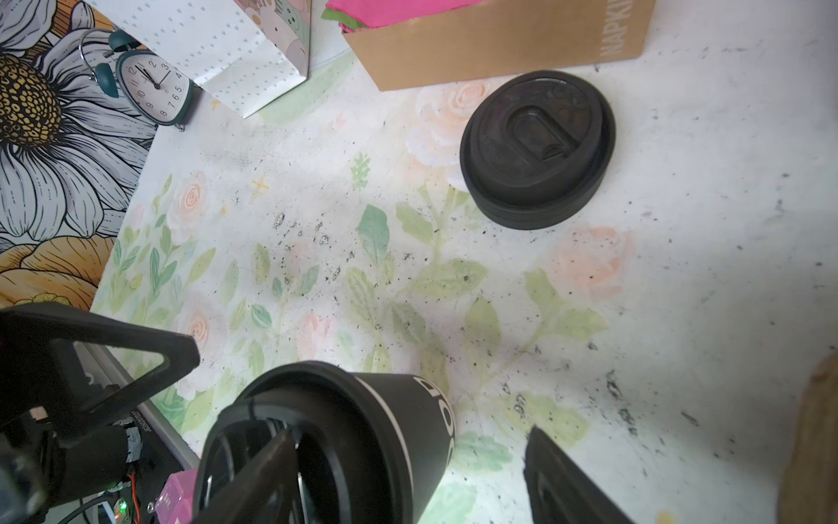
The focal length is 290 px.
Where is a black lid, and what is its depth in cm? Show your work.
Pixel: (537, 146)
Endpoints: (467, 123), (602, 175)
Span in the image = sqrt((602 - 467)^2 + (175 - 123)^2) = 145 px
Physical span ≈ 8.3 cm
Distance = focal length * physical span / span in the image = 290 * 8.3 / 145 = 16.6 cm
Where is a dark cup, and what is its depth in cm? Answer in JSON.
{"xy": [371, 424], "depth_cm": 10.0}
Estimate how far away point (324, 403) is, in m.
0.103
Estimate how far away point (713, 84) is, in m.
0.169
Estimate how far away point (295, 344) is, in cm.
27.1
